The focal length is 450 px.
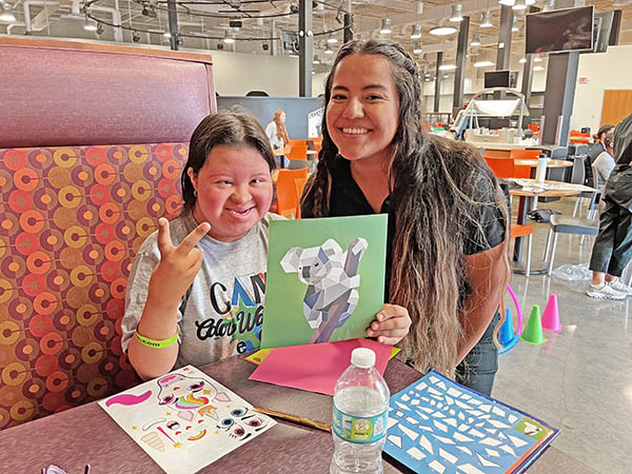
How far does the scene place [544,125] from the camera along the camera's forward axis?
8.76m

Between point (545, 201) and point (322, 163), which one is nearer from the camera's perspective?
point (322, 163)

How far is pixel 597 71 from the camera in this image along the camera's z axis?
15586mm

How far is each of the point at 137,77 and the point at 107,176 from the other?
1.06 ft

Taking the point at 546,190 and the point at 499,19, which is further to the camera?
the point at 499,19

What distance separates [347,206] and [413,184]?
245mm

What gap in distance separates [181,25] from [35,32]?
4.36 m

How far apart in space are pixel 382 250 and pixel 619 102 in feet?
59.5

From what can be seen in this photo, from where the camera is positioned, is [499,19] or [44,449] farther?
[499,19]

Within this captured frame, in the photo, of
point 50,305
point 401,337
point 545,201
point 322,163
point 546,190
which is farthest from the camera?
point 545,201

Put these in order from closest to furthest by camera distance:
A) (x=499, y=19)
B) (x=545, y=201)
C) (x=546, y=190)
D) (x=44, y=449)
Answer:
(x=44, y=449) < (x=546, y=190) < (x=545, y=201) < (x=499, y=19)

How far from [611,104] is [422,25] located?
7.03m

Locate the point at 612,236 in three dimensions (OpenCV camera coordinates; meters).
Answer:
(2.47, 0.00, 3.75)

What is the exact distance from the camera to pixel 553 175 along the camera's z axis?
25.6 ft

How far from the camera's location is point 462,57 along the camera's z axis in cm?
1473

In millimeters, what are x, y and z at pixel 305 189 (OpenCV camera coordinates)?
(-35, -166, 1560)

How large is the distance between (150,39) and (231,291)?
17.2m

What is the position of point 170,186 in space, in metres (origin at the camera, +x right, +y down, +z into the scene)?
(-0.47, -0.16, 1.45)

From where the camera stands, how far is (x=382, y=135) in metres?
1.23

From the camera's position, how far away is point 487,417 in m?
0.79

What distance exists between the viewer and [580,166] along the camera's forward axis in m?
7.41

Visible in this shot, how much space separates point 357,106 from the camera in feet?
3.91

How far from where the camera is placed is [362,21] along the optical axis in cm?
1536
